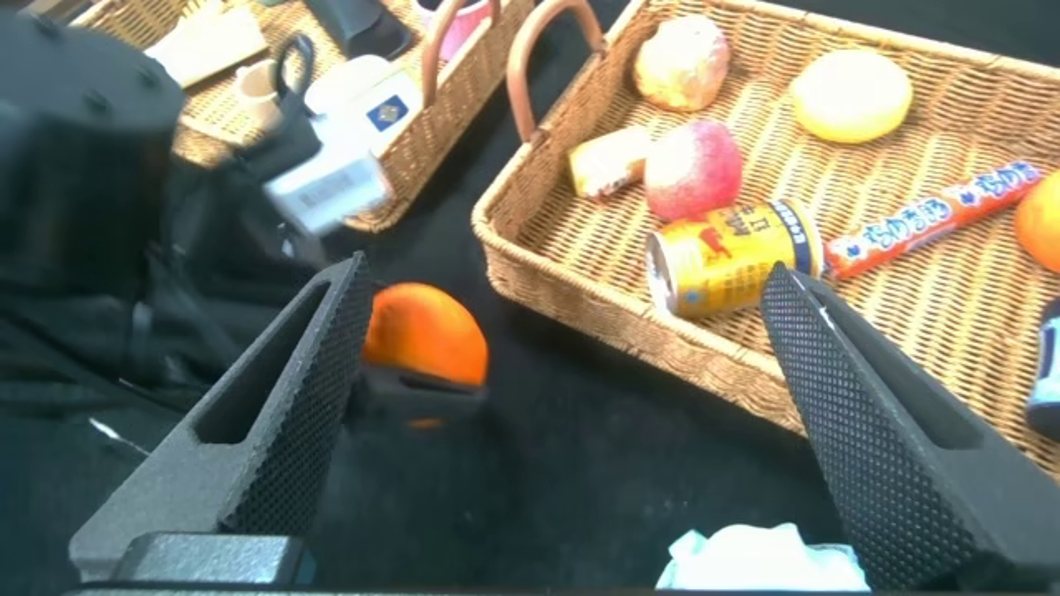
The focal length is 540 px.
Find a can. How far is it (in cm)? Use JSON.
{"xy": [716, 250], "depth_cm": 32.1}
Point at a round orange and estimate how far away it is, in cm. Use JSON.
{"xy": [424, 338], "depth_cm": 26.9}
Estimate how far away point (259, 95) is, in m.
0.509
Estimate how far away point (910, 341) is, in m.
0.348
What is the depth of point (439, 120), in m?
0.449
